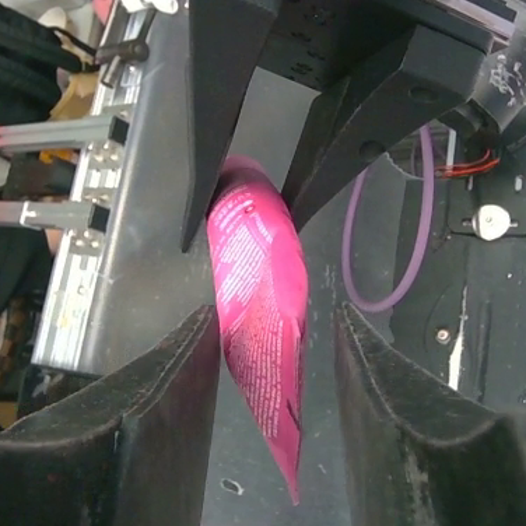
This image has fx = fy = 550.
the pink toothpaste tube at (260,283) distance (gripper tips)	0.01 metres
